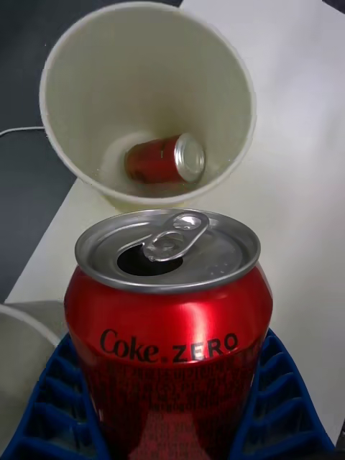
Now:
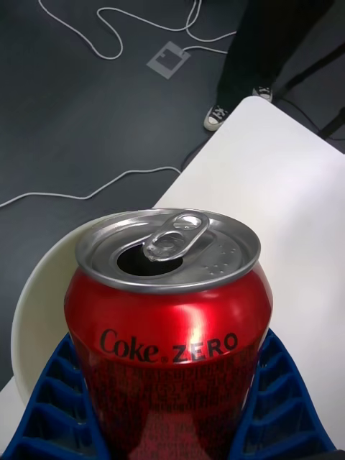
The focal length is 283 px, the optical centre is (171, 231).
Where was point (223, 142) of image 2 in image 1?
[196, 0]
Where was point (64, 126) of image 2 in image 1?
[23, 53]
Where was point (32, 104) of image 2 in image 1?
out of view
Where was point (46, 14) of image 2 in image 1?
out of view
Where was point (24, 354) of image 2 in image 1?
[53, 130]
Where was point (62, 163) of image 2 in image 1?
[32, 94]
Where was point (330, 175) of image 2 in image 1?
[308, 22]
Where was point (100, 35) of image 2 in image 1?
out of view
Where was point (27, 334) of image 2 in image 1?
[51, 118]
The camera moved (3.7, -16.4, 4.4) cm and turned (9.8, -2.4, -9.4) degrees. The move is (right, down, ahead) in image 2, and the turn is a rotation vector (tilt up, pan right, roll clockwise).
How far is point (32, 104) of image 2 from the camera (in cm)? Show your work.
In image 1: out of view, so can't triangulate
Estimated depth ≈ 144.8 cm
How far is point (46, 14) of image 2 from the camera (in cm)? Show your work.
In image 1: out of view, so can't triangulate
Estimated depth ≈ 162.0 cm
